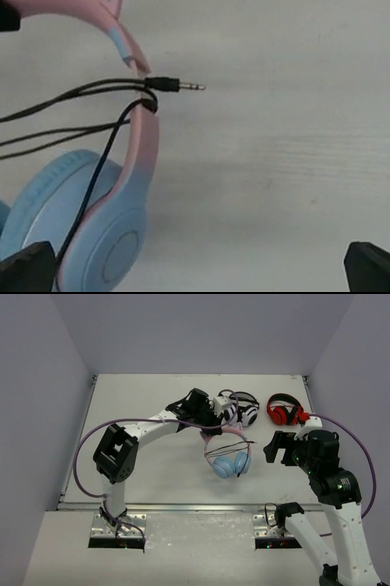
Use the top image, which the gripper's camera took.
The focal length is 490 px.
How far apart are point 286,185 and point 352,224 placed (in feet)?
0.195

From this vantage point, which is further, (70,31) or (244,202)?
(70,31)

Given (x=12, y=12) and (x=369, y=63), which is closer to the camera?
(x=12, y=12)

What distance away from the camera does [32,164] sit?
0.453 m

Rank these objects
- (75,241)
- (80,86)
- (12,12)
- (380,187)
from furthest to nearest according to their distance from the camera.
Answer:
(80,86), (380,187), (12,12), (75,241)

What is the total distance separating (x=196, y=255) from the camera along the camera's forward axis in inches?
15.96

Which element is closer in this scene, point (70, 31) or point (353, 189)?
point (353, 189)

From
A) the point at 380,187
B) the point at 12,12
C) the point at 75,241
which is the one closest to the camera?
the point at 75,241

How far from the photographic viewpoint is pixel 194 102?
16.94 inches

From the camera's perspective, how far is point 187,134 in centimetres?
42.6

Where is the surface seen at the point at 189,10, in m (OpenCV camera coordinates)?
(-0.005, -0.121, 0.447)

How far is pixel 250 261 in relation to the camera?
395 mm

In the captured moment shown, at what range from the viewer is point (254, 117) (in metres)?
0.416

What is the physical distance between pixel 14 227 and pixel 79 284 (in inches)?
1.71

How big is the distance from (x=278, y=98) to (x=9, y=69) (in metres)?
0.257

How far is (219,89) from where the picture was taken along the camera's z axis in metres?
0.428

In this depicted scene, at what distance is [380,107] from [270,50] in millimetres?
103

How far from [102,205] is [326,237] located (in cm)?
20.9

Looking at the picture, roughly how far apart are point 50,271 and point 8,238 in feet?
0.354

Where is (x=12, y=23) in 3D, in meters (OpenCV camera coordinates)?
(-0.120, -0.080, 0.329)

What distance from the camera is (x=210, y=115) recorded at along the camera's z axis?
42.5 cm

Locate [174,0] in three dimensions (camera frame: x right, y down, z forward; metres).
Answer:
(-0.018, -0.131, 0.452)

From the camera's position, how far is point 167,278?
0.407m
